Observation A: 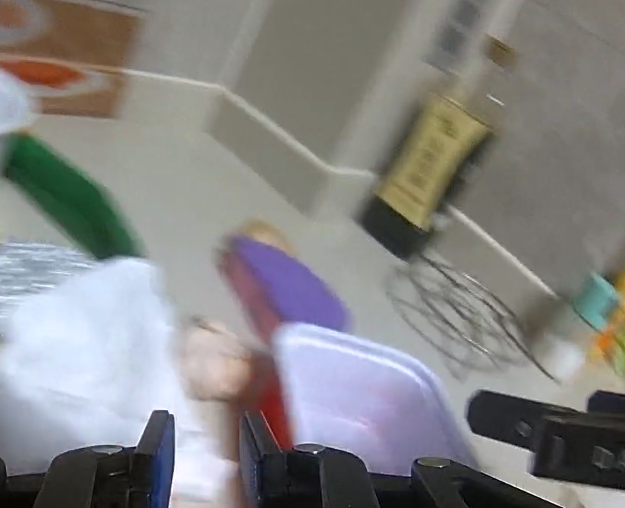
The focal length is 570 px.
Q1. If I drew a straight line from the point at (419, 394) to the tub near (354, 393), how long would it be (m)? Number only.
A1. 0.042

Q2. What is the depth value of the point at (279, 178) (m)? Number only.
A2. 0.632

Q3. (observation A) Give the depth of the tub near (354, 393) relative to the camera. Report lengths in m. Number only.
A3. 0.358

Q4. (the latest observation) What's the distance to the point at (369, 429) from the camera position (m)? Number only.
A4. 0.364

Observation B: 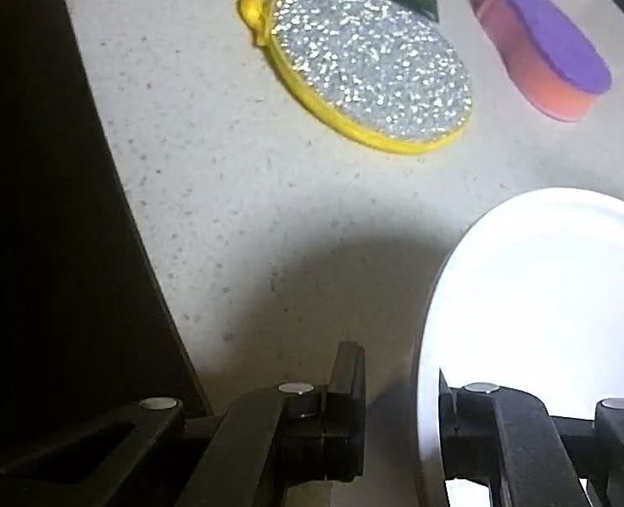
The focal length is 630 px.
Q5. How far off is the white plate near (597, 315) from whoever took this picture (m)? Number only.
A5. 0.181

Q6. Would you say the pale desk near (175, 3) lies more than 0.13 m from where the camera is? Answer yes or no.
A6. Yes

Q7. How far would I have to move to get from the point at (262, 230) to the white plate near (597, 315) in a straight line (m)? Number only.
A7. 0.116

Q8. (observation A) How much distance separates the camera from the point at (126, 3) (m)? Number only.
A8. 0.525

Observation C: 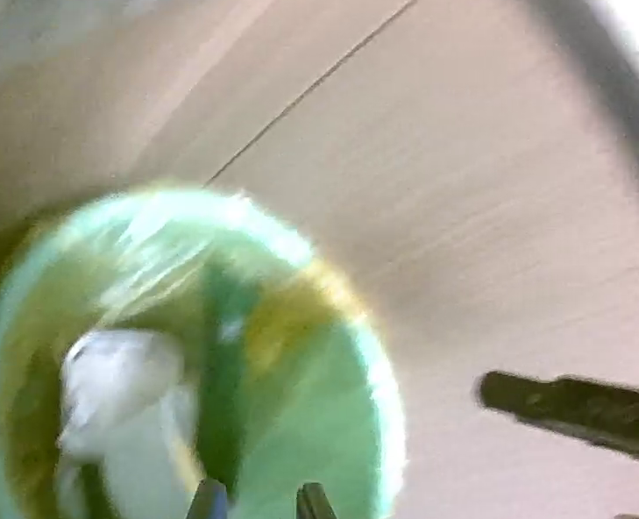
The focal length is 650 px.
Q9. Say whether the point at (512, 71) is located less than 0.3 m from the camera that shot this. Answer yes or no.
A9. No

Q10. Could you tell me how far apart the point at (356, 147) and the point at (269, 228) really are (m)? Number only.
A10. 0.091

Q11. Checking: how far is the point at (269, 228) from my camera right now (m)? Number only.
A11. 0.489

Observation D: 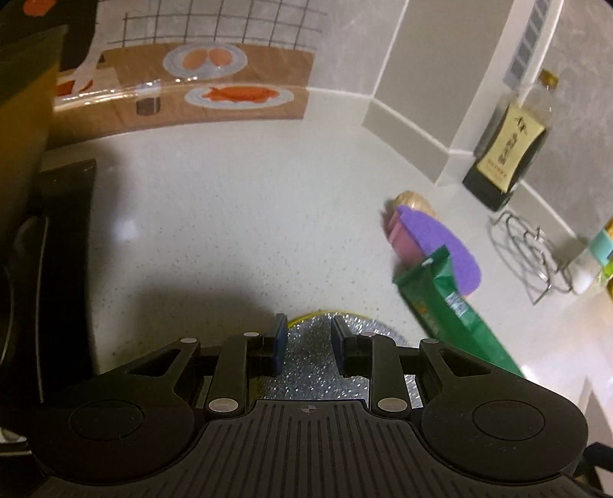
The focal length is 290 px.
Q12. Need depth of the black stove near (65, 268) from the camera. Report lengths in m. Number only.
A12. 0.159

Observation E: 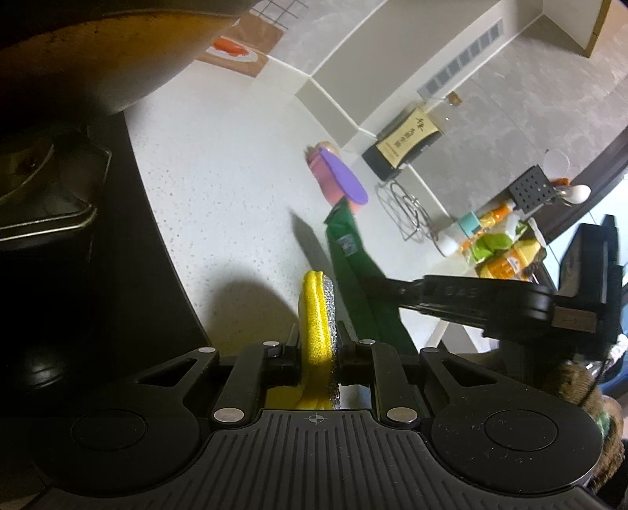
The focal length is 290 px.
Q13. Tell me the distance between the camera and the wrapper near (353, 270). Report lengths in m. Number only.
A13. 0.255

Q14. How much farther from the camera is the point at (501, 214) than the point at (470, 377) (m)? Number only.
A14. 0.628

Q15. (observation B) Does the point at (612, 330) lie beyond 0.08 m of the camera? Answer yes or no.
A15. Yes

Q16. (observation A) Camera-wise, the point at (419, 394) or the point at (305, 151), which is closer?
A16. point at (419, 394)

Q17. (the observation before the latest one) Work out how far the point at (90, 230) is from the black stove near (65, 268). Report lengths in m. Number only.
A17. 0.047

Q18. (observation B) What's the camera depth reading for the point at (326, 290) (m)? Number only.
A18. 0.220

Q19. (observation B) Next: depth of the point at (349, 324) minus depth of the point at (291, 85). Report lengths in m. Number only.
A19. -0.051

